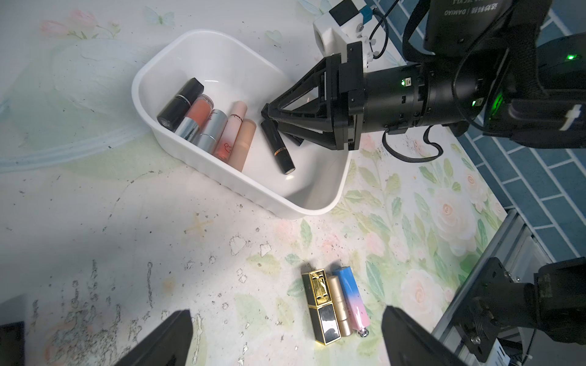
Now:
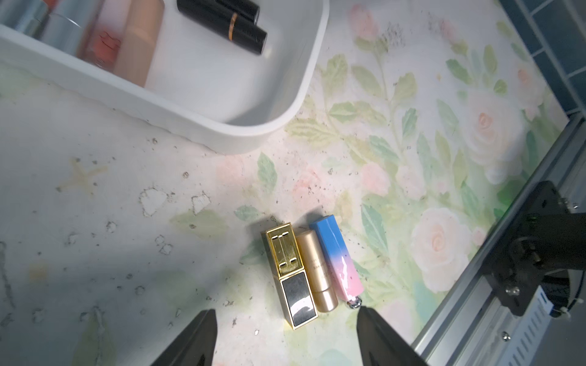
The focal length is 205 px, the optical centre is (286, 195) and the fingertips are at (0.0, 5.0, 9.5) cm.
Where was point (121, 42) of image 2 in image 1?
[233, 148]
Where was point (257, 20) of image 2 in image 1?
[302, 145]
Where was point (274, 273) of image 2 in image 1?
[311, 303]
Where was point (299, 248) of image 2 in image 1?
[329, 287]
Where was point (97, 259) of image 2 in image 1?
[202, 280]
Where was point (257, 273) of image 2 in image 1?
[298, 303]
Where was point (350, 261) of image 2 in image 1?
[361, 301]
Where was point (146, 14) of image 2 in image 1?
[247, 135]
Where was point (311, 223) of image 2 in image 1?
[334, 270]
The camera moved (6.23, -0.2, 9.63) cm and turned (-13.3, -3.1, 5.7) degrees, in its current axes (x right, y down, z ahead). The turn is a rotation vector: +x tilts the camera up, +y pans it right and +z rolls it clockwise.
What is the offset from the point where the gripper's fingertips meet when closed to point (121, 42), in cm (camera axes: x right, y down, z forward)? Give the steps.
Same point in image 1: (233, 148)
Lens distortion: small
Without the rotation = (233, 148) rotated by (13.3, 3.1, -5.7) degrees = (234, 101)
Shift in x = 234 - 121 = 113 px
Pixels from centre = 234 - 286 = -52 px
Depth = (focal length · move right - pixels from centre · move ahead) / shift = (205 · 6.23 - (-52) · 9.63) / 113 = (1277.15 - (-500.76)) / 113 = 1777.91 / 113 = 15.7 cm
Right of the camera ≈ -12.6 cm
Down from the camera ≈ -11.0 cm
Offset = (right, down, depth) - fingertips = (-12.6, -11.0, 15.7) - (0.0, 5.0, 9.5) = (-12.6, -16.0, 6.2) cm
Between the fingers? no
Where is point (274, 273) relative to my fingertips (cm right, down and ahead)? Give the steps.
Same point in image 1: (311, 303)
Lens distortion: small
Without the rotation = (311, 303) rotated by (13.3, 3.1, -5.7) degrees = (327, 245)
Shift in x = 327 - 274 = 53 px
Pixels from centre = 327 - 286 = 41 px
Depth = (focal length · move right - pixels from centre · move ahead) / shift = (205 · 6.23 - 41 · 9.63) / 53 = (1277.15 - 394.83) / 53 = 882.32 / 53 = 16.6 cm
Right of the camera ≈ -1.0 cm
Down from the camera ≈ 5.9 cm
Offset = (right, down, depth) - fingertips = (-1.0, 5.9, 16.6) - (0.0, 5.0, 9.5) = (-1.0, 0.9, 7.1) cm
Between the fingers? no
